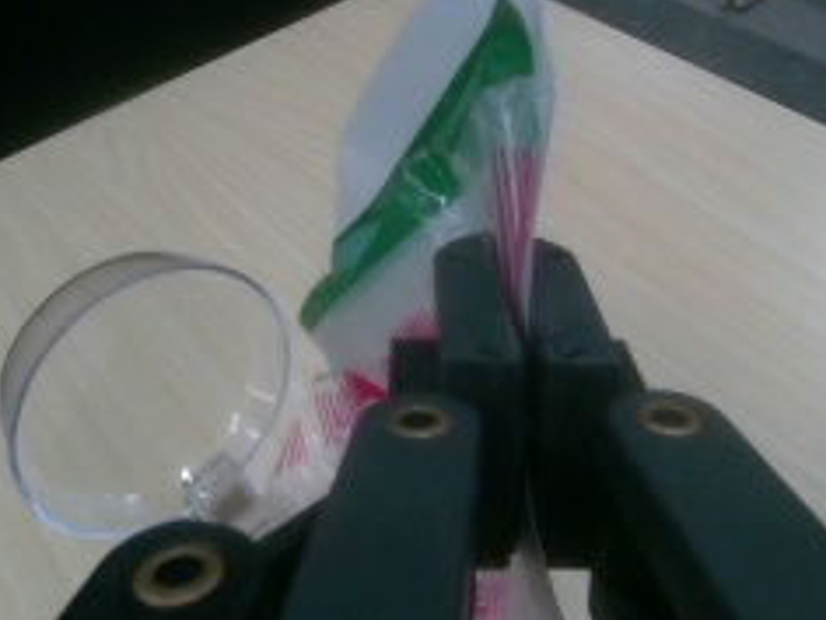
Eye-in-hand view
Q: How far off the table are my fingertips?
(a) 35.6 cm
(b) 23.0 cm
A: (b)
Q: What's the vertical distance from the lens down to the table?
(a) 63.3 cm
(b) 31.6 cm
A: (b)
